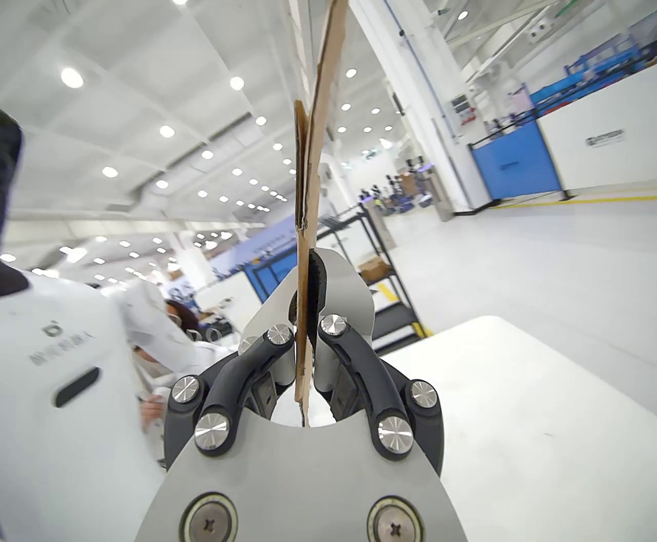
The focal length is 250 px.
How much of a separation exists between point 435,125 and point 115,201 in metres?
5.392

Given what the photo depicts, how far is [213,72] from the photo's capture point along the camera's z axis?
122.95 inches

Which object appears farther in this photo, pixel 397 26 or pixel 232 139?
pixel 232 139

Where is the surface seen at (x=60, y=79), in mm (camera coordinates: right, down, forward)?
(-2507, -1913, 2323)

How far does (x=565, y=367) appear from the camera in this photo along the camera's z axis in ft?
1.353

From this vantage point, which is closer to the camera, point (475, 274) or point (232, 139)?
point (475, 274)

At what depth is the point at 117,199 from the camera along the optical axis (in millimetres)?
4299

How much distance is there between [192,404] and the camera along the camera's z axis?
2.71 inches

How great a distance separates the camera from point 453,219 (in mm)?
4255

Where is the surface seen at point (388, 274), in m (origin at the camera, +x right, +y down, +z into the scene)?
(0.460, 0.056, 1.432)

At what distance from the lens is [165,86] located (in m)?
2.994

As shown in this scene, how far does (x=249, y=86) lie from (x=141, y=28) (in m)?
1.506

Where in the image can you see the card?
(307, 206)

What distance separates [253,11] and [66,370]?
386.6cm

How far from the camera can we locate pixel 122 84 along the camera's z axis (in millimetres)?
2702

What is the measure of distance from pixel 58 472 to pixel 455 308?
214.3 cm

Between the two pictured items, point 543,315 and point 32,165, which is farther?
point 32,165

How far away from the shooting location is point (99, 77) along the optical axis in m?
2.518
